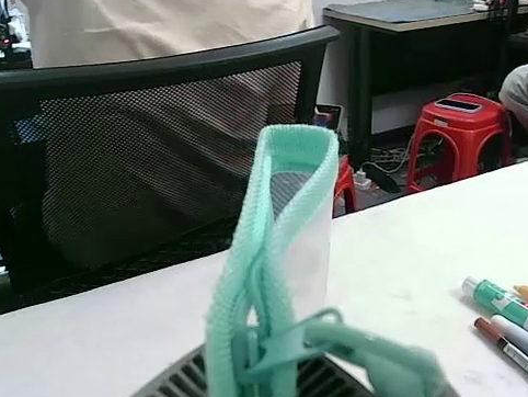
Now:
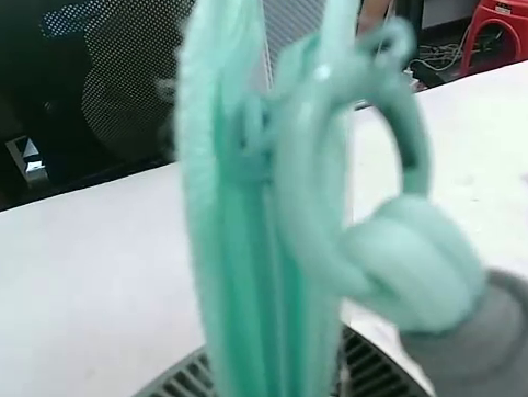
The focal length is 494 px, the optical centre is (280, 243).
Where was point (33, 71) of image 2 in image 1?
[2, 181]
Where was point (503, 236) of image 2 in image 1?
[437, 348]
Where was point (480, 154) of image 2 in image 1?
[416, 269]
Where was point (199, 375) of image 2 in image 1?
on the gripper
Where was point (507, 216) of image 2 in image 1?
[441, 329]
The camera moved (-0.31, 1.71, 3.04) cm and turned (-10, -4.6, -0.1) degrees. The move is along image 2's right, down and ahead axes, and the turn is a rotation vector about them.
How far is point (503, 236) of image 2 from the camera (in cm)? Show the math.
Same point in image 1: (437, 348)
Lens distortion: small
Without the rotation = (437, 348) rotated by (10, 4.6, 0.1) degrees = (478, 262)
Parallax in y = 262 - 236 = 26 px
Pixels from centre = 262 - 243 = 19 px
Depth = (focal length × move down - pixels from centre × move ahead) / parallax = (494 × 1.71 - 19 × 3.04) / 26 = (844.74 - 57.76) / 26 = 786.98 / 26 = 30.3 cm
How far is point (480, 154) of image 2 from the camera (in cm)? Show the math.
Same point in image 1: (416, 269)
Lens distortion: small
Without the rotation = (416, 269) rotated by (10, 4.6, 0.1) degrees = (461, 182)
Parallax in y = 182 - 154 = 28 px
Pixels from centre = 182 - 243 = -61 px
Depth = (focal length × move down - pixels from centre × move ahead) / parallax = (494 × 1.71 - (-61) × 3.04) / 28 = (844.74 - (-185.44)) / 28 = 1030.18 / 28 = 36.8 cm
